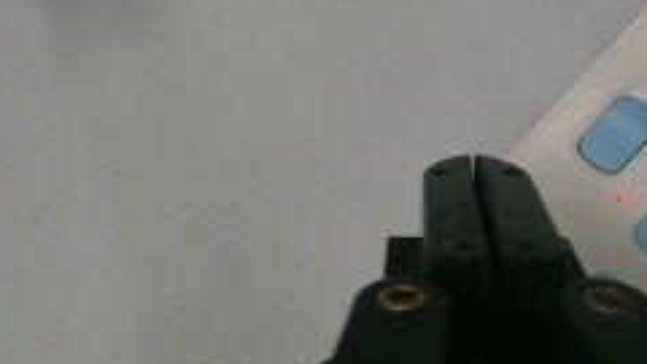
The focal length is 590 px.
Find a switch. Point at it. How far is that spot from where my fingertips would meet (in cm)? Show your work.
Where the fingertips would meet: at (457, 193), depth ≈ 11.2 cm
Switch: at (621, 136), depth ≈ 12.9 cm
Forward = object depth − fingertip depth = 12.9 − 11.2 = 1.7 cm
Right of the fingertips ≈ 3.7 cm
Down from the fingertips ≈ -1.2 cm
Total distance = √(forward² + right² + down²) = √(1.7² + 3.7² + (-1.2)²) = 4.2 cm
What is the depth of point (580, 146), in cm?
13.1
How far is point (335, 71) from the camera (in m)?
0.191
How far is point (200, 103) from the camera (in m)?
0.202
